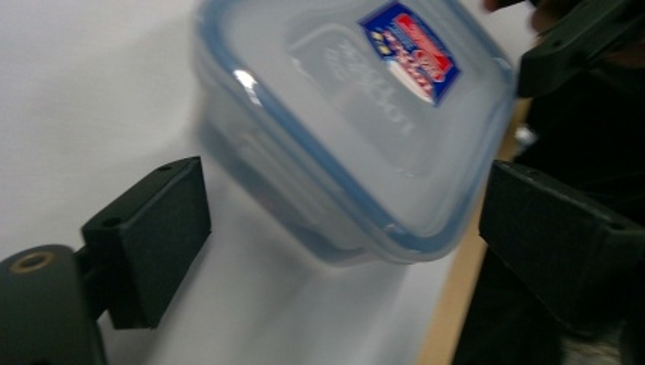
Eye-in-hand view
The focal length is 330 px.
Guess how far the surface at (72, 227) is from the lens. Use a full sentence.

The z-distance from the camera to the surface at (72, 227) is 9.2 cm.

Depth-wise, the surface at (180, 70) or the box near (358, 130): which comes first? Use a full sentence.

Weighing the surface at (180, 70) against the box near (358, 130) for camera distance, the nearer is the box near (358, 130).

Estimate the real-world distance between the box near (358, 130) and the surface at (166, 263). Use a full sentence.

Measured in 3D, the distance from the box near (358, 130) to the surface at (166, 263) is 5.6 cm.

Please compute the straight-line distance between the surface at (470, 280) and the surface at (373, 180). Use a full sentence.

Measured in 3D, the distance from the surface at (470, 280) to the surface at (373, 180) is 10.9 cm.

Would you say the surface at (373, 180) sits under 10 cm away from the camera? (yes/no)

yes

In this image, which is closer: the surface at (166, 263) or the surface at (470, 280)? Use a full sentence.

The surface at (166, 263) and the surface at (470, 280) differ in depth, and the closer of them is the surface at (166, 263).

